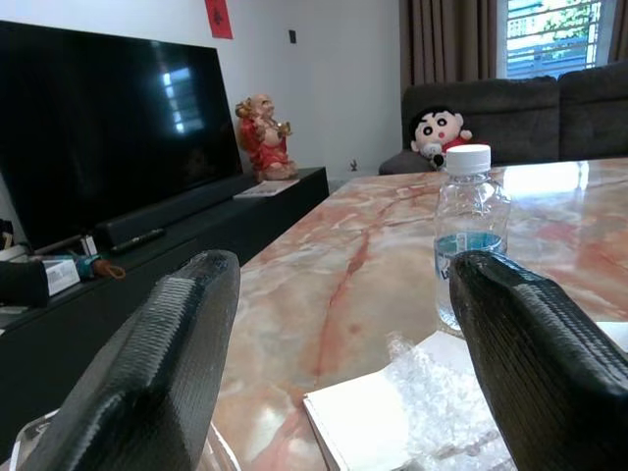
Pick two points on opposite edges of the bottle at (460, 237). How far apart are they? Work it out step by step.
Real size: about 4.8 cm
Opposite edges: (435, 236), (506, 239)
Apparent size = sqrt((506 - 435)^2 + (239 - 236)^2) = 71 px
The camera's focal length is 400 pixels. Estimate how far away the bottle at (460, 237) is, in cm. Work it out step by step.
Depth = focal length * real size / apparent size = 400 * 4.8 / 71 = 27.0 cm
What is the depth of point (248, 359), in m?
0.31
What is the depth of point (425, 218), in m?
0.57
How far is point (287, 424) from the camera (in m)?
0.24
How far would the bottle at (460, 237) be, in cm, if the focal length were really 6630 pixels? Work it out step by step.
Depth = focal length * real size / apparent size = 6630 * 4.8 / 71 = 448.2 cm
